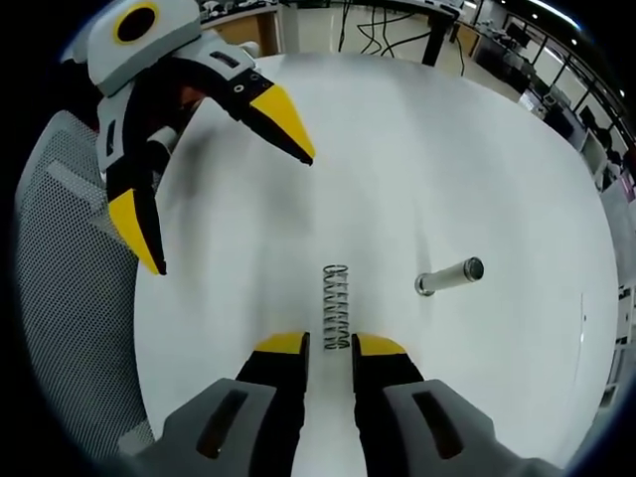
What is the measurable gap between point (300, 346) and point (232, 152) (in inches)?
6.95

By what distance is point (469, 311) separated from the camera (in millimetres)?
127

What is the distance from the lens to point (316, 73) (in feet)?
0.742

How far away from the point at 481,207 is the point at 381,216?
107mm

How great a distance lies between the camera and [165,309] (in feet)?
0.414

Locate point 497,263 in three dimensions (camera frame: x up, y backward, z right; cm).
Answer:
(-1.9, -13.9, 15.2)

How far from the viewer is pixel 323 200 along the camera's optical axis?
15.6 cm

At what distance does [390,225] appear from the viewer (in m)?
0.149

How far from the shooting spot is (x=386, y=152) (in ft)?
0.567

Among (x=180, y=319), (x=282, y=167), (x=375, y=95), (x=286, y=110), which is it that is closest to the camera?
(x=286, y=110)

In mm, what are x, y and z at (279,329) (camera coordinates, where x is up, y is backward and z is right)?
(-56, -126, -29)

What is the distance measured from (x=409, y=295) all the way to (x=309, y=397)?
0.097 m

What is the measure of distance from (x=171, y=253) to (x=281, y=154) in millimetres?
129

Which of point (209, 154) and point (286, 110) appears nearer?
point (286, 110)

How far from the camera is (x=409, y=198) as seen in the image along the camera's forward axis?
0.516 feet

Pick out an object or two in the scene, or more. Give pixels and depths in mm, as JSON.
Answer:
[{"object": "upright pin", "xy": [449, 275], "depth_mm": 96}, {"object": "spring", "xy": [337, 303], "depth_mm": 131}]

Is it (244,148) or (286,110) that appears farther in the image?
(244,148)

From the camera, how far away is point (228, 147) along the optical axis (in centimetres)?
17.7
